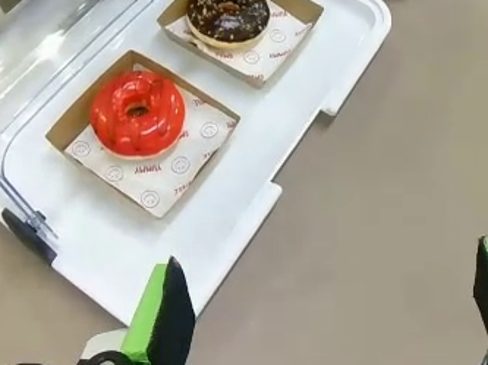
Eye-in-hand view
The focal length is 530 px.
If a sheet slid horizontally across the camera's lens and covered the red-glazed donut near x=137, y=112 before the chocolate donut near x=229, y=13, which side did it come in from, left or right?
left
On a slide of this picture viewed from its reverse side, which way from the chocolate donut near x=229, y=13 is the red-glazed donut near x=137, y=112, left or right?
right
Reading the image line by line, starting at the top like a page of text, which of the red-glazed donut near x=137, y=112 or the chocolate donut near x=229, y=13 comes earlier?
the chocolate donut
